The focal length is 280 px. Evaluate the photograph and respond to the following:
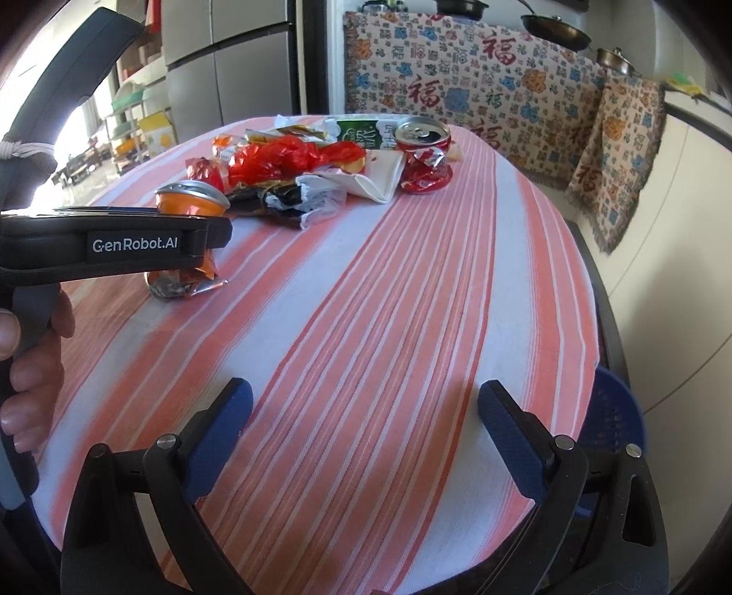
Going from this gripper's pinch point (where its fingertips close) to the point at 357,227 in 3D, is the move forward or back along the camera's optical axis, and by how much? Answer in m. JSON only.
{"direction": "forward", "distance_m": 0.063}

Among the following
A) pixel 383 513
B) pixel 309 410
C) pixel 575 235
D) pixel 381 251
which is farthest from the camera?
pixel 575 235

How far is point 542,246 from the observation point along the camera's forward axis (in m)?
0.183

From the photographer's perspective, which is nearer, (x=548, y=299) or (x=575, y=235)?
(x=548, y=299)

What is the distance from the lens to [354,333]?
134mm

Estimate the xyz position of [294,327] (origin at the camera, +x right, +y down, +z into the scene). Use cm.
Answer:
(-3.4, 1.2, 13.6)

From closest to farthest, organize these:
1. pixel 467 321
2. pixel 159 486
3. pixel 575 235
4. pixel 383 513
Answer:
1. pixel 159 486
2. pixel 383 513
3. pixel 467 321
4. pixel 575 235

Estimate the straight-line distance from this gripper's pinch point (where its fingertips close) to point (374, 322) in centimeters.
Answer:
2.9

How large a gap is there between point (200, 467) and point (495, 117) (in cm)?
109.8

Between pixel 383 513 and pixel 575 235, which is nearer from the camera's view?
pixel 383 513

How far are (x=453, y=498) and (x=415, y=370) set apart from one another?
5.9cm

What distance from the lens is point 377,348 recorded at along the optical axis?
129mm

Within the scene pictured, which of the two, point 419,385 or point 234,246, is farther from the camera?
point 234,246

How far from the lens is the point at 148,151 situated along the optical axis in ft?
3.975

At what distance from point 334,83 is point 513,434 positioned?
111.4cm

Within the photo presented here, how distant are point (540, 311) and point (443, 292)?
63 mm

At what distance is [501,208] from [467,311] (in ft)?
0.448

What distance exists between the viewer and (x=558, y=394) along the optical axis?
0.362ft

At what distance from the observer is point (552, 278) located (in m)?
0.161

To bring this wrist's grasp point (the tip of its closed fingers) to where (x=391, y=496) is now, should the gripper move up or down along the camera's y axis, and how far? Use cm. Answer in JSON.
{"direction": "down", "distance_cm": 3.6}

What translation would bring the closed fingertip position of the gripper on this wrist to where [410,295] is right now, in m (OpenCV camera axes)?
(0.025, -0.041, 0.021)

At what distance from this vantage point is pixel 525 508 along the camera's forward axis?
0.260 ft

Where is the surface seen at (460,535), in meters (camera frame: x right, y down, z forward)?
(0.038, 0.090, 0.075)

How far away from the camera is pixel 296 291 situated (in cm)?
15.2

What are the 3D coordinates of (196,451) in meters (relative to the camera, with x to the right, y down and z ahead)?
(-0.049, 0.043, 0.063)

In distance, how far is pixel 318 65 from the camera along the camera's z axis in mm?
724

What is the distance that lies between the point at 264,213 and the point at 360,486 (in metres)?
0.187
